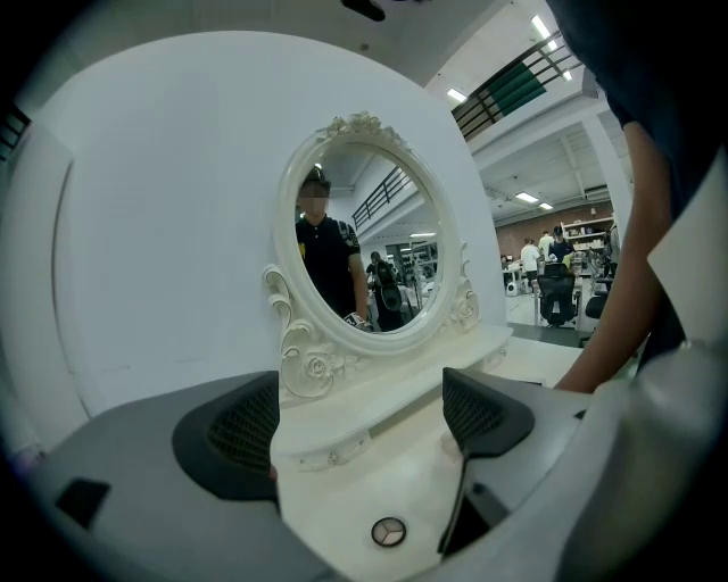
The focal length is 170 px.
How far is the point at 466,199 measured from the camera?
627mm

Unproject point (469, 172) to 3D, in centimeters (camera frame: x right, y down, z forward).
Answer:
(52.6, -56.0, 65.9)

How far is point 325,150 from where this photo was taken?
1.237 feet

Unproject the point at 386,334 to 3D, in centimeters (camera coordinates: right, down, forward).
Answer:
(6.8, 12.8, 45.0)

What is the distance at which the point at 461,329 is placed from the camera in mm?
535

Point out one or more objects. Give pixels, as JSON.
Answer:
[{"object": "compact", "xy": [387, 533]}]

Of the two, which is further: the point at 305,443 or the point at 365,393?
the point at 365,393

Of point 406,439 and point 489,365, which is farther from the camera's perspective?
point 489,365

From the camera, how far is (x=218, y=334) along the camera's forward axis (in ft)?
1.02

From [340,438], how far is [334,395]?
5.20 inches

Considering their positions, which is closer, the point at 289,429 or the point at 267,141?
the point at 289,429

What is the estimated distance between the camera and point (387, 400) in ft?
1.09

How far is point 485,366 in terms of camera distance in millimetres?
428

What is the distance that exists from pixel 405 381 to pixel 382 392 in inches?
2.59

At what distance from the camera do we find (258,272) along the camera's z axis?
0.33 meters

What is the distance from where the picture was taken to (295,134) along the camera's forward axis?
0.35 metres

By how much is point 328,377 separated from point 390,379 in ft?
0.53

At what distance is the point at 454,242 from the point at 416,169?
27.1 centimetres
